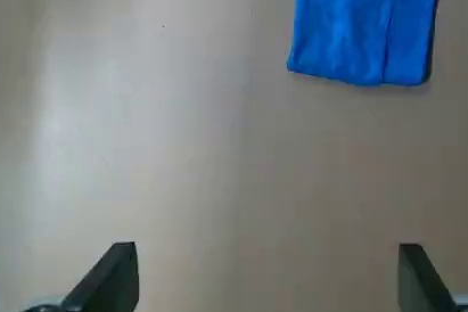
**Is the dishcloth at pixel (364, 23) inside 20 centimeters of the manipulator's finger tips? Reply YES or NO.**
NO.

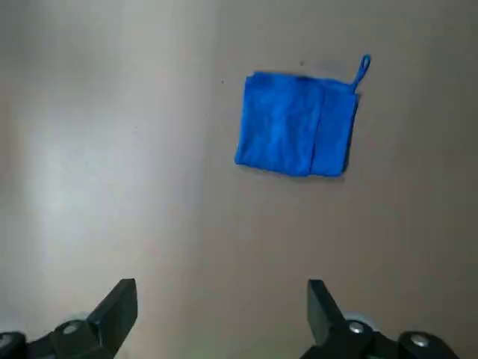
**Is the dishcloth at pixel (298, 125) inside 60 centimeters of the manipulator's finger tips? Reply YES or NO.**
YES.

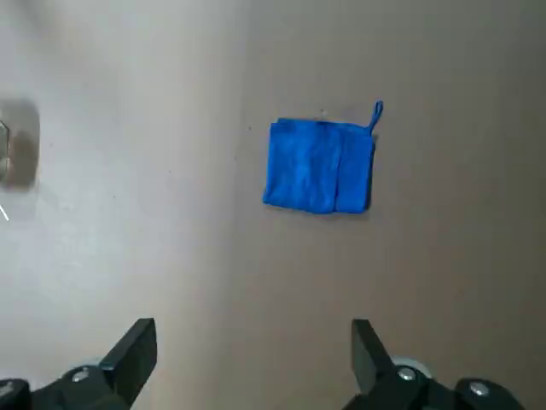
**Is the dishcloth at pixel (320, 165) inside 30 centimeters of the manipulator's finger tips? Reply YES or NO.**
NO.

